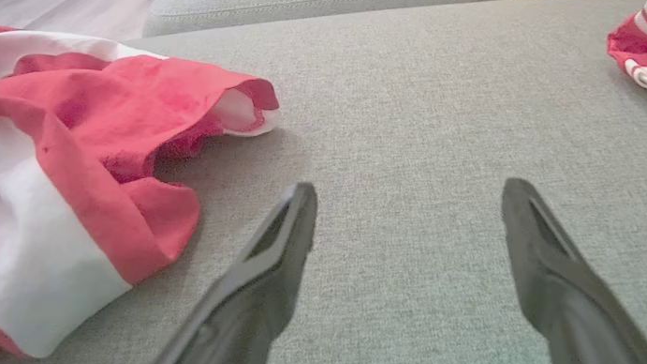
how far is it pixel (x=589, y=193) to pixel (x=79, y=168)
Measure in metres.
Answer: 0.217 metres
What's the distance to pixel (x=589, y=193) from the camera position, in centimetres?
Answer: 20.1 centimetres
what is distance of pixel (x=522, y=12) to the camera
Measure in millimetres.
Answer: 379 millimetres
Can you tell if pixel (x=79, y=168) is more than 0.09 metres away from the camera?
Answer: Yes
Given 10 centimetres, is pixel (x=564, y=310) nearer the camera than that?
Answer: Yes
